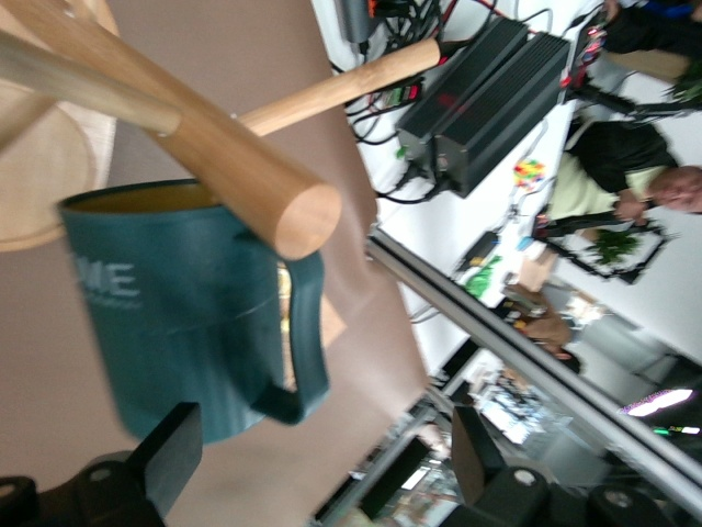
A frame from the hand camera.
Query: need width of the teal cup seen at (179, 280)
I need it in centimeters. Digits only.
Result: 8.7
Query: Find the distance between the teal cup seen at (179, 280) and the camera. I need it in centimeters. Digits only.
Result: 14.2
